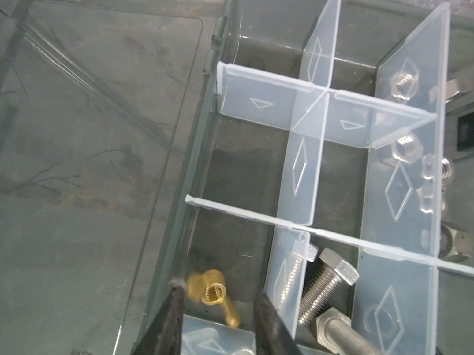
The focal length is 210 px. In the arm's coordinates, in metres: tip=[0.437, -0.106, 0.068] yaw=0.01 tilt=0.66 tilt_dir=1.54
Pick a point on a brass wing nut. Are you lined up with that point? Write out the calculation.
Brass wing nut: at (212, 294)
Where the gripper would land, going straight down: (214, 274)
Gap right in the image ≈ -0.001 m
Gap up in the image ≈ -0.012 m
Image right, in the arm's axes = (cos(yaw), sin(yaw)) = (cos(0.01), sin(0.01)) = (1.000, 0.010)
Image up, in the arm's axes = (-sin(yaw), cos(yaw)) = (-0.010, 1.000)
Move = gap right × image right + gap up × image up = -0.001 × (1.000, 0.010) + (-0.012) × (-0.010, 1.000) = (-0.001, -0.012) m
Goal = tip + move = (0.437, -0.106) + (-0.001, -0.012) = (0.436, -0.118) m
Length of the move = √((-0.001)² + (-0.012)²) = 0.012 m
Lined up (within 0.02 m)? 0.012 < 0.02, so yes
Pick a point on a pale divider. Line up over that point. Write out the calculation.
Pale divider: at (287, 278)
Where the gripper would land, going straight down: (214, 274)
Gap right in the image ≈ 0.038 m
Gap up in the image ≈ 0.004 m
Image right, in the arm's axes = (cos(yaw), sin(yaw)) = (cos(0.01), sin(0.01)) = (1.000, 0.010)
Image up, in the arm's axes = (-sin(yaw), cos(yaw)) = (-0.010, 1.000)
Move = gap right × image right + gap up × image up = 0.038 × (1.000, 0.010) + 0.004 × (-0.010, 1.000) = (0.038, 0.004) m
Goal = tip + move = (0.437, -0.106) + (0.038, 0.004) = (0.475, -0.102) m
Length of the move = √(0.038² + 0.004²) = 0.038 m
Already lined up (within 0.02 m)? 0.038 ≥ 0.02, so no
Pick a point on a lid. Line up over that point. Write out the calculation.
Lid: at (61, 159)
Where the gripper would land, going straight down: (214, 274)
Gap right in the image ≈ -0.118 m
Gap up in the image ≈ 0.076 m
Image right, in the arm's axes = (cos(yaw), sin(yaw)) = (cos(0.01), sin(0.01)) = (1.000, 0.010)
Image up, in the arm's axes = (-sin(yaw), cos(yaw)) = (-0.010, 1.000)
Move = gap right × image right + gap up × image up = -0.118 × (1.000, 0.010) + 0.076 × (-0.010, 1.000) = (-0.119, 0.075) m
Goal = tip + move = (0.437, -0.106) + (-0.119, 0.075) = (0.318, -0.031) m
Length of the move = √((-0.119)² + 0.075²) = 0.141 m
Already lined up (within 0.02 m)? 0.141 ≥ 0.02, so no
